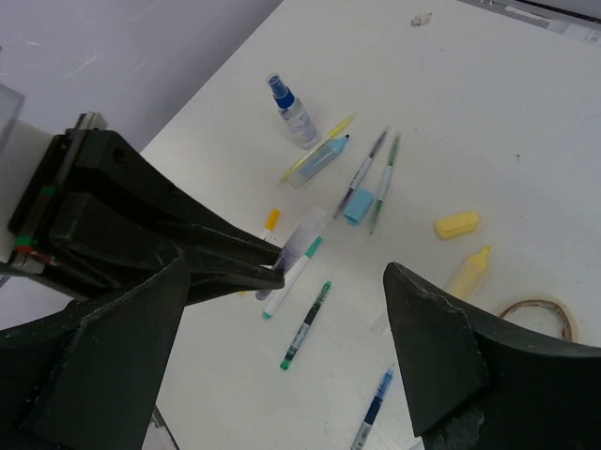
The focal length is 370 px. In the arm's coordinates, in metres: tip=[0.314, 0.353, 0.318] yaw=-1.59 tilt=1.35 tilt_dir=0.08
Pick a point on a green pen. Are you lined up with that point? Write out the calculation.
Green pen: at (387, 177)
Where the gripper would land if lowered vertically: (393, 354)
Offset right in the picture ≈ 0.015 m
Offset up in the picture ≈ 0.210 m
Picture right, in the arm's axes = (cos(yaw), sin(yaw)) = (cos(-1.59), sin(-1.59)) = (-0.019, -1.000)
Picture up, in the arm's axes = (-sin(yaw), cos(yaw)) = (1.000, -0.019)
Move = offset right × picture right + offset up × picture up = 0.015 × (-0.019, -1.000) + 0.210 × (1.000, -0.019) = (0.210, -0.019) m
Target = tip + move = (0.314, 0.353) + (0.210, -0.019) = (0.524, 0.334) m
Length of the move = √(0.210² + (-0.019)²) = 0.211 m
Lined up (within 0.02 m)? 0.211 ≥ 0.02, so no
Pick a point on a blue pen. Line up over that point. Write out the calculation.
Blue pen: at (360, 436)
Where the gripper would land if lowered vertically: (393, 354)
Offset right in the picture ≈ -0.040 m
Offset up in the picture ≈ -0.080 m
Picture right, in the arm's axes = (cos(yaw), sin(yaw)) = (cos(-1.59), sin(-1.59)) = (-0.019, -1.000)
Picture up, in the arm's axes = (-sin(yaw), cos(yaw)) = (1.000, -0.019)
Move = offset right × picture right + offset up × picture up = -0.040 × (-0.019, -1.000) + (-0.080) × (1.000, -0.019) = (-0.079, 0.042) m
Target = tip + move = (0.314, 0.353) + (-0.079, 0.042) = (0.235, 0.395) m
Length of the move = √((-0.079)² + 0.042²) = 0.089 m
Lined up before moving (within 0.02 m)? 0.089 ≥ 0.02, so no
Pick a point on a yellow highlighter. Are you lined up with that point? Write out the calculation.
Yellow highlighter: at (472, 271)
Where the gripper would land if lowered vertically: (393, 354)
Offset right in the picture ≈ 0.092 m
Offset up in the picture ≈ 0.079 m
Picture right, in the arm's axes = (cos(yaw), sin(yaw)) = (cos(-1.59), sin(-1.59)) = (-0.019, -1.000)
Picture up, in the arm's axes = (-sin(yaw), cos(yaw)) = (1.000, -0.019)
Move = offset right × picture right + offset up × picture up = 0.092 × (-0.019, -1.000) + 0.079 × (1.000, -0.019) = (0.077, -0.094) m
Target = tip + move = (0.314, 0.353) + (0.077, -0.094) = (0.391, 0.259) m
Length of the move = √(0.077² + (-0.094)²) = 0.122 m
Lined up (within 0.02 m)? 0.122 ≥ 0.02, so no
